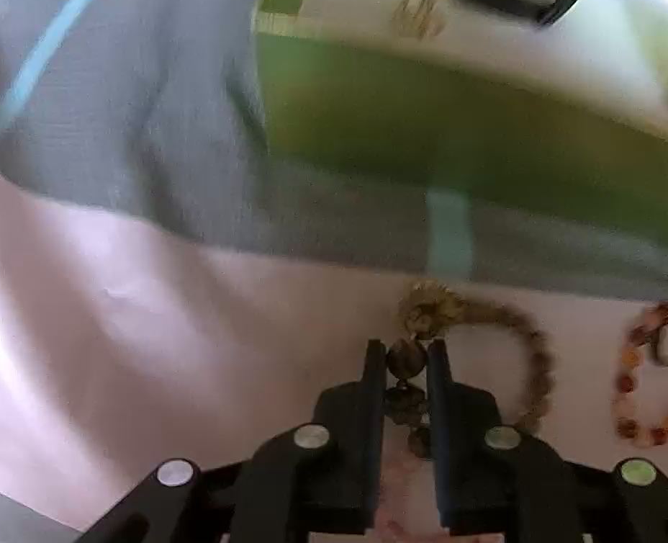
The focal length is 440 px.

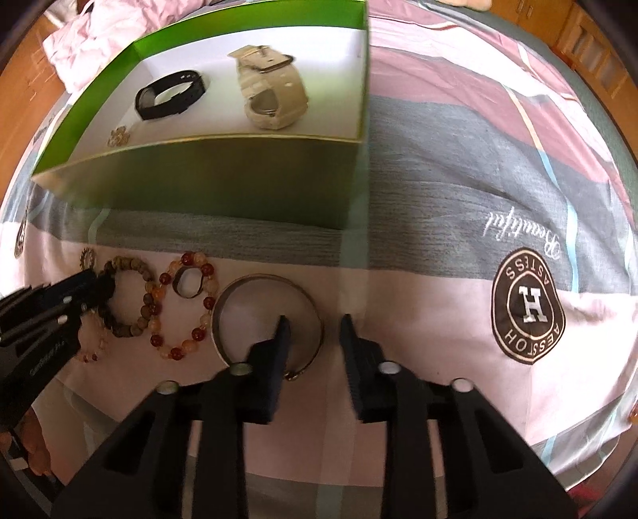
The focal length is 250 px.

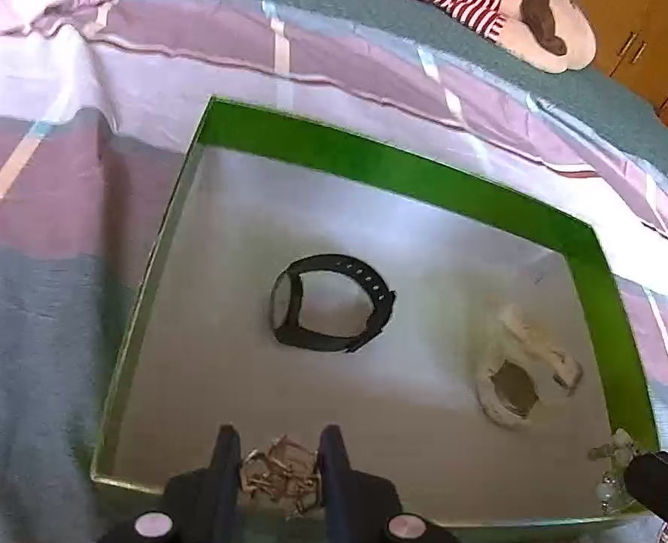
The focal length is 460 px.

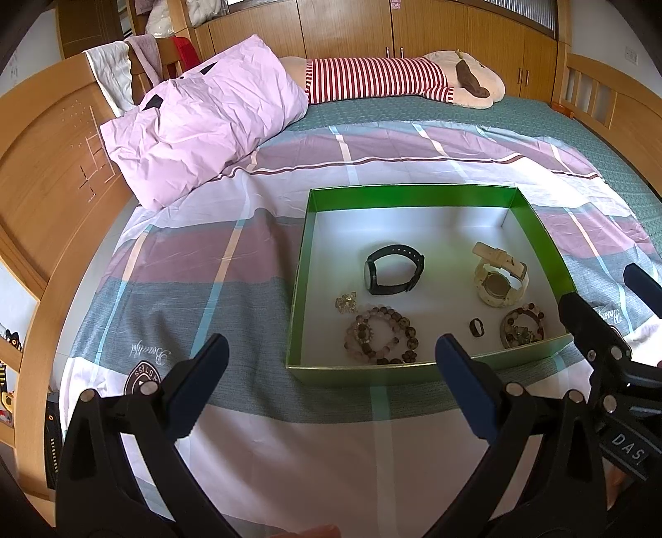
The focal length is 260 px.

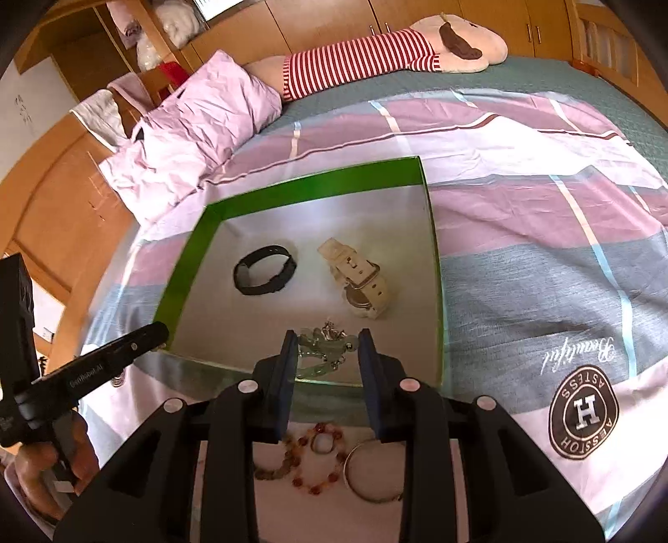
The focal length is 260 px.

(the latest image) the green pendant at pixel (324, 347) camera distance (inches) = 5.4
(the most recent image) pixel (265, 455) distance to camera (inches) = 7.2
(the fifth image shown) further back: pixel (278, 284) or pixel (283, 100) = pixel (283, 100)
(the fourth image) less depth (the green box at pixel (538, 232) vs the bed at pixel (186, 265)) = green box
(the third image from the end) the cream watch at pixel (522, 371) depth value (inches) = 10.6
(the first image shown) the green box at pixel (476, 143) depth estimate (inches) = 4.7
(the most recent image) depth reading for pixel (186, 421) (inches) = 2.4
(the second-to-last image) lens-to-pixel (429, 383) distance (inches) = 8.1
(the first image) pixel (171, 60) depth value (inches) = 6.4
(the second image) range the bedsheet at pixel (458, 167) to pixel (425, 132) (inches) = 1.5
